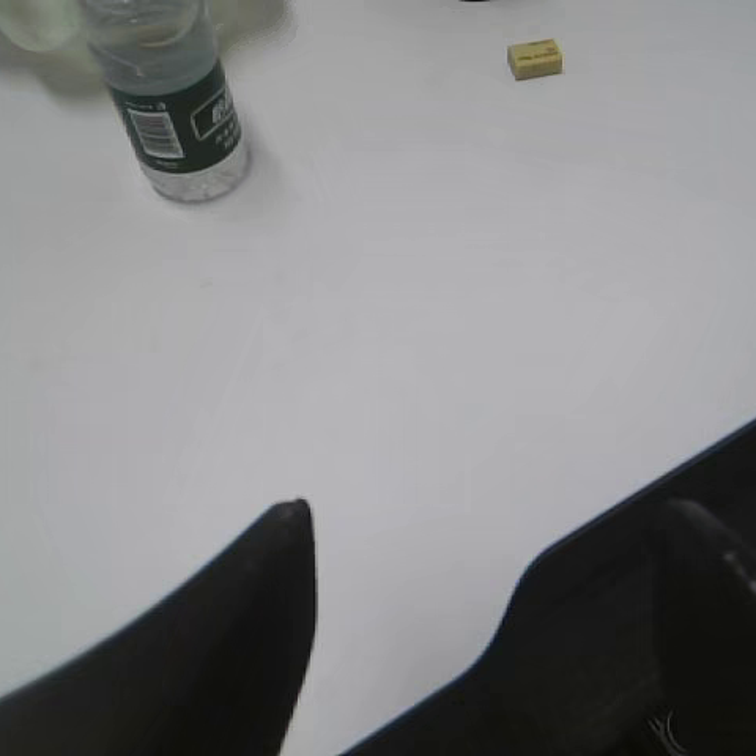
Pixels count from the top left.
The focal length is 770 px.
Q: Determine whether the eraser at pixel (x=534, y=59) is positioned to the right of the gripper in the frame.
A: yes
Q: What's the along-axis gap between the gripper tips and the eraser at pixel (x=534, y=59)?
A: The approach-axis offset between the TCP and the eraser at pixel (x=534, y=59) is 16.9 inches.
